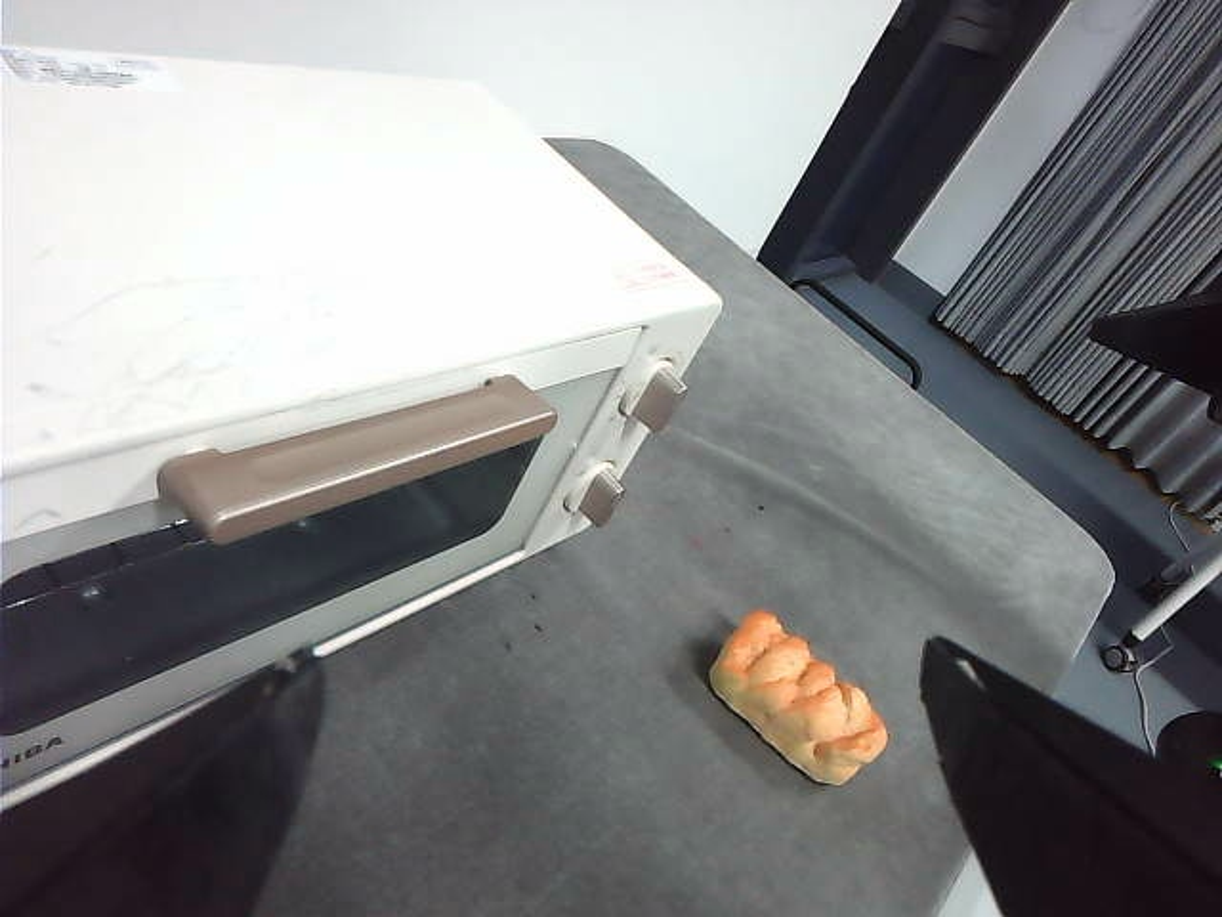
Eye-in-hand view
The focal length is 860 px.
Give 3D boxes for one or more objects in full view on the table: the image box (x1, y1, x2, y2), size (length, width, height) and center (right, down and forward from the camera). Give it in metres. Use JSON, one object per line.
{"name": "bread loaf", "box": [710, 609, 888, 785], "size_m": [0.101, 0.044, 0.050], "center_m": [0.102, 0.144, 0.503]}

